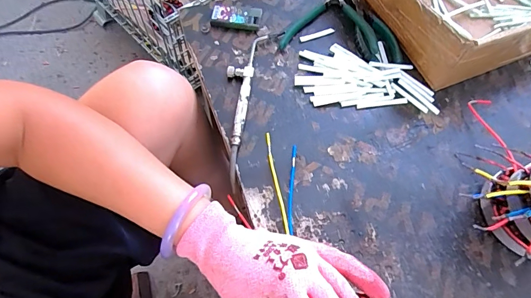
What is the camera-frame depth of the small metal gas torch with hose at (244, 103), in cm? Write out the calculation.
Opposite edges: (266, 35), (232, 187)
Real size parallel to the image plane ≈ 18.5 cm
Size in pixels = √((266 − 232)² + (187 − 35)²) = 156 px
Focal length ≈ 350 px
Depth = focal length × real size / size in pixels = 350 × 18.5 / 156 = 41.5 cm
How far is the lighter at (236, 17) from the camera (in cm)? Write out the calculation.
Opposite edges: (211, 15), (260, 20)
Real size parallel to the image plane ≈ 6.8 cm
Size in pixels = √((260 − 211)² + (20 − 15)²) = 49 px
Depth = focal length × real size / size in pixels = 350 × 6.8 / 49 = 48.6 cm
